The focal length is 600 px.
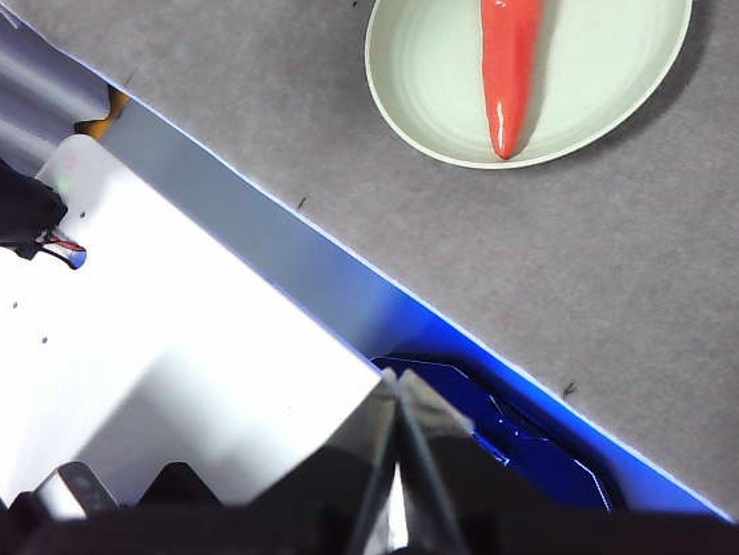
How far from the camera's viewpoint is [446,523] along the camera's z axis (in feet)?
0.261

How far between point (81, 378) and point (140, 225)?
4.85 inches

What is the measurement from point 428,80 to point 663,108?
0.151 m

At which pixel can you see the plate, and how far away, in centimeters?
[603, 51], 36.1 centimeters

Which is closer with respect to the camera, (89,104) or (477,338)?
(477,338)

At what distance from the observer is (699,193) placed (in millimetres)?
321

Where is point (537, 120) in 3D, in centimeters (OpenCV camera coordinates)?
(10.4, -9.8, 36.8)

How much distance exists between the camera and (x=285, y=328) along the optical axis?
403mm

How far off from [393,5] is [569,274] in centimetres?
23.1

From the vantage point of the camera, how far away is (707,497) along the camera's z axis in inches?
11.33

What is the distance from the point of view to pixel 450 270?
370 millimetres

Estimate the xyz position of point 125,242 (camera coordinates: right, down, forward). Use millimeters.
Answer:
(-189, -27, 480)

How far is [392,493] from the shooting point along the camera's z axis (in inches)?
4.74

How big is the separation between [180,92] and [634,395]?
406mm

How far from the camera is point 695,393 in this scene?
0.300 m

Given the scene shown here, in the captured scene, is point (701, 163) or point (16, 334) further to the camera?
point (16, 334)

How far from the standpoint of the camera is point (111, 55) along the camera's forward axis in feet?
1.767

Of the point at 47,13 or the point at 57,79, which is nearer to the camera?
the point at 47,13
